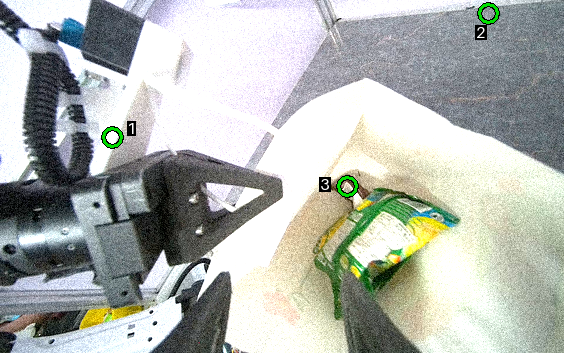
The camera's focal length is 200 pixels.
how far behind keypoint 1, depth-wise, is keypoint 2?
26.7cm.
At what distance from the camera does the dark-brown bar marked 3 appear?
35.4cm.
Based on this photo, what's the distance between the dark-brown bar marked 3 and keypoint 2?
40.8cm.
